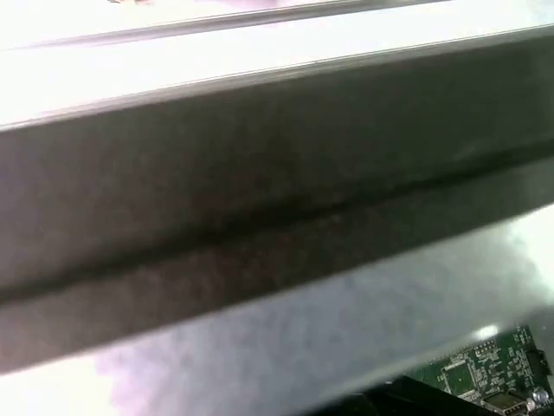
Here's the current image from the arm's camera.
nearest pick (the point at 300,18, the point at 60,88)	the point at 60,88
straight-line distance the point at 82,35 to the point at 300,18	130 millimeters
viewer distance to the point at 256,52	207 millimeters
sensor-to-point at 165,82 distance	194 millimeters
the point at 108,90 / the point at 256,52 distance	88 millimeters
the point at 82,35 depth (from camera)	192 millimeters
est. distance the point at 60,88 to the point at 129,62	39 millimeters
